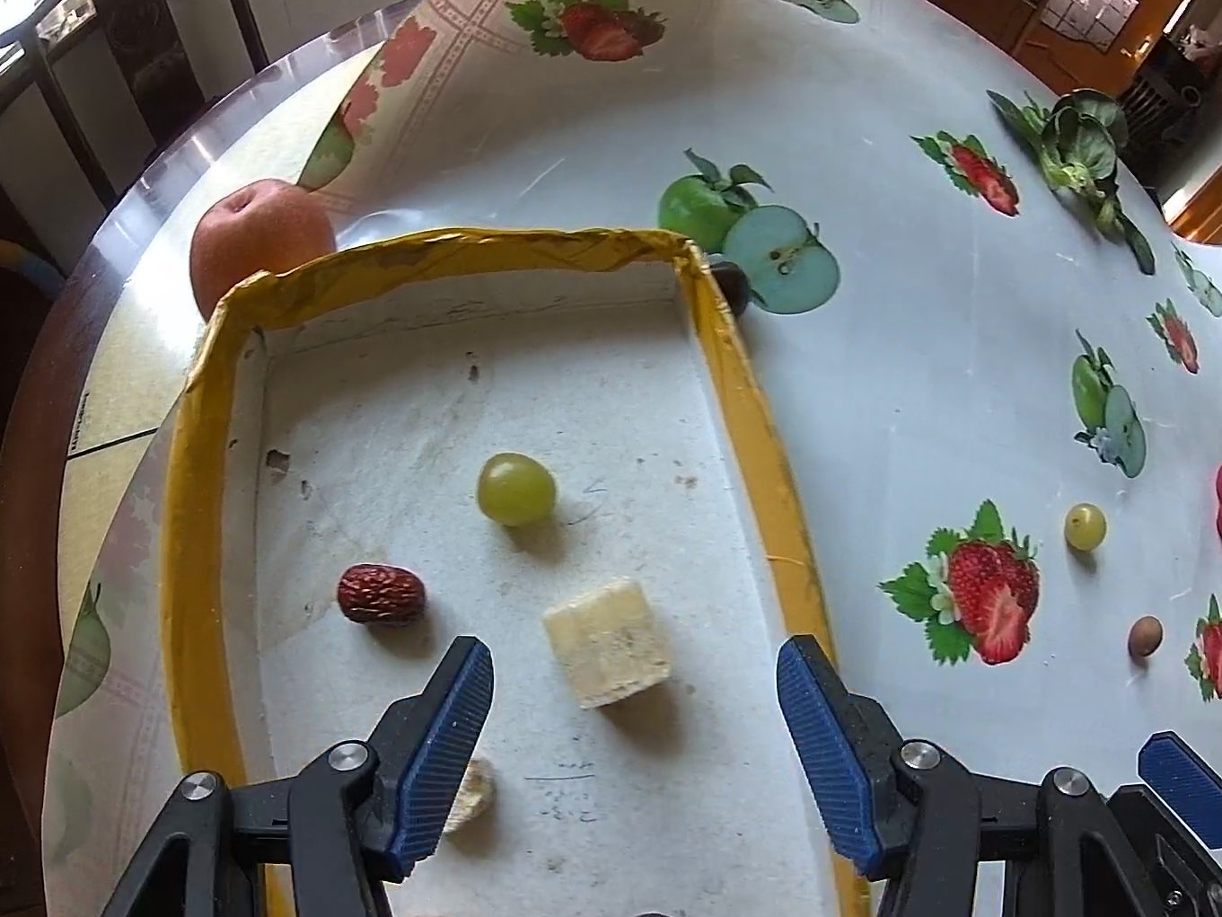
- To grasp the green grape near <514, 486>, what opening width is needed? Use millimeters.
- Around 26 mm across.
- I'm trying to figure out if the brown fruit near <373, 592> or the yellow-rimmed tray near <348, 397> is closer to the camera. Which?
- The brown fruit, it seems.
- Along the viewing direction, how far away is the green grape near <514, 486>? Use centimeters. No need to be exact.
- The depth is 17 cm.
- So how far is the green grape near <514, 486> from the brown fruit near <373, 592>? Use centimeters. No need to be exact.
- roughly 6 cm
